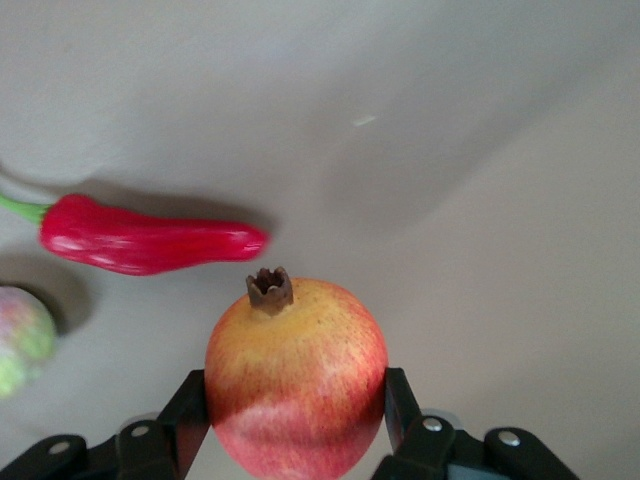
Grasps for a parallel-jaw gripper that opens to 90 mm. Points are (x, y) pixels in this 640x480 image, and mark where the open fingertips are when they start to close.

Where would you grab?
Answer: [[116, 180], [177, 274]]

